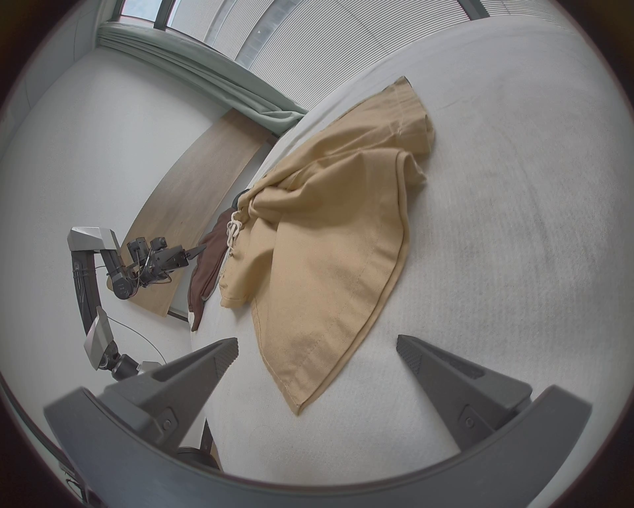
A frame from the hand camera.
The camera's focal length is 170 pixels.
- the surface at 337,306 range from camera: 110 mm
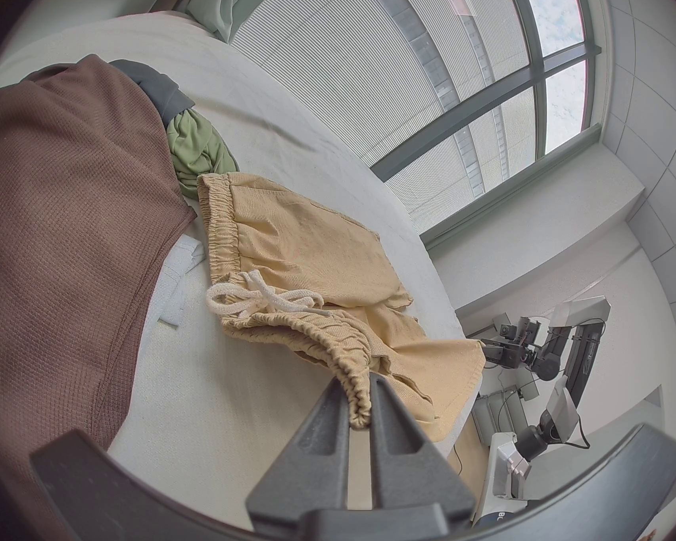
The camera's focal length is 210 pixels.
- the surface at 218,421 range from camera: 124 mm
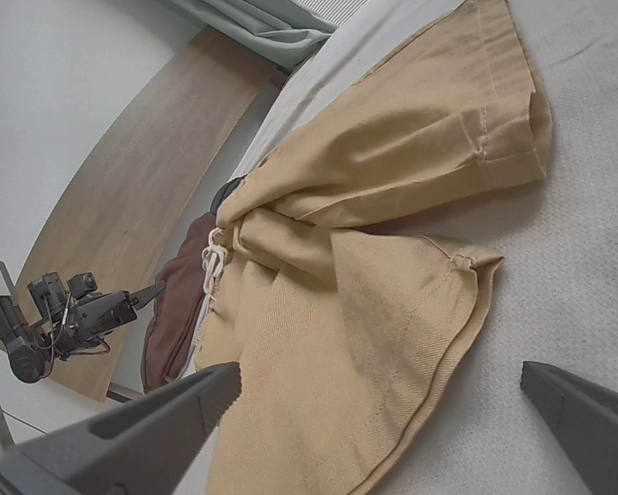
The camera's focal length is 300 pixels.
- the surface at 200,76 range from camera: 1131 mm
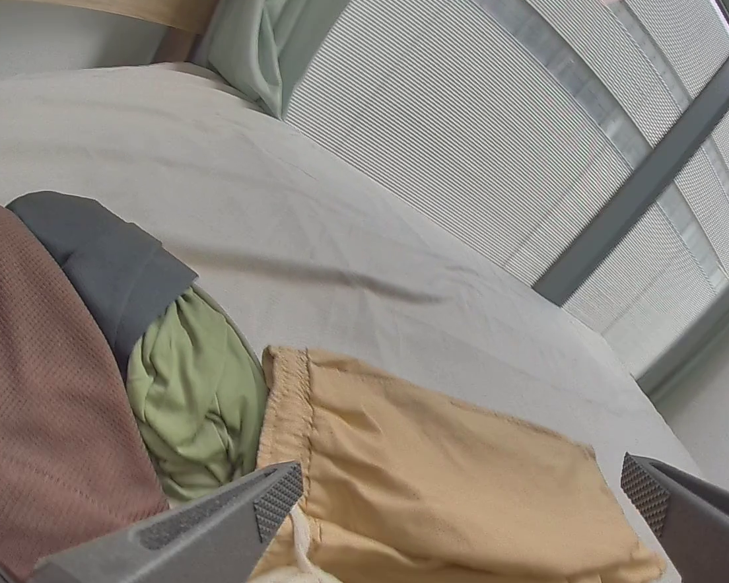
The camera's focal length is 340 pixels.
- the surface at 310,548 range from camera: 144 mm
